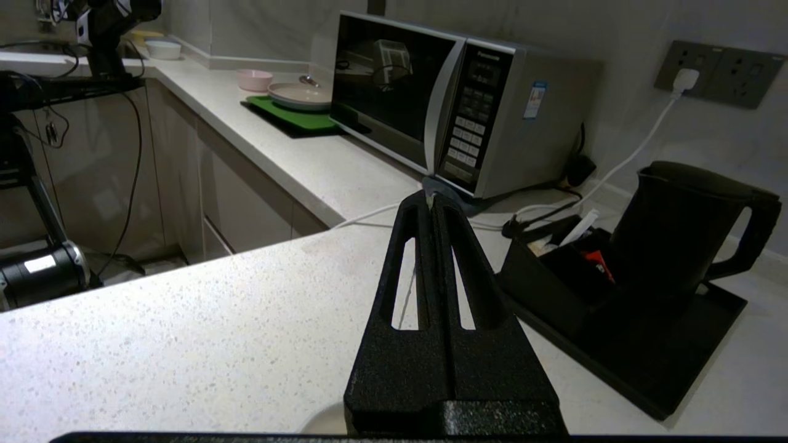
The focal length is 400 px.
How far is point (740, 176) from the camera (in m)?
0.728
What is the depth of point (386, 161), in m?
0.899
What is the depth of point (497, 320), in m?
0.089
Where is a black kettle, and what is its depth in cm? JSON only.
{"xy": [687, 203], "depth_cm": 50.3}
